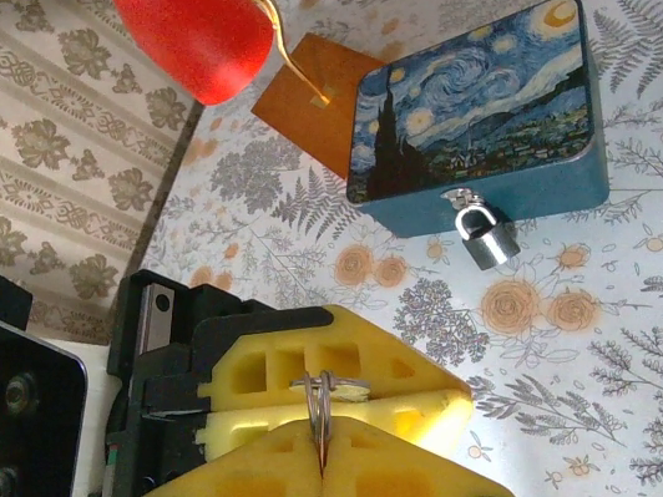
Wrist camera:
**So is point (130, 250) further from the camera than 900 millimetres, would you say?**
no

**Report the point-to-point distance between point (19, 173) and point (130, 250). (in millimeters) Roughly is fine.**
187 millimetres

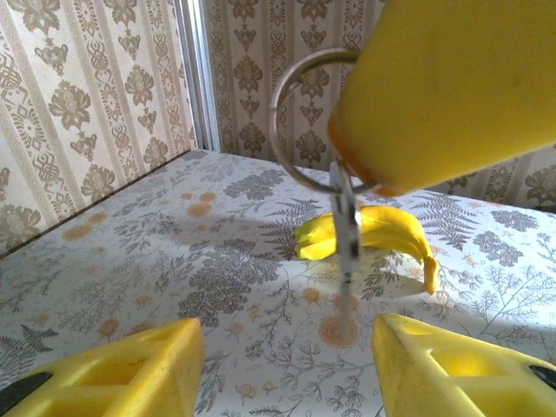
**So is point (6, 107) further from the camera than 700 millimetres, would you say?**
no

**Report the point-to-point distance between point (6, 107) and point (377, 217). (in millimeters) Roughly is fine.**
501 millimetres

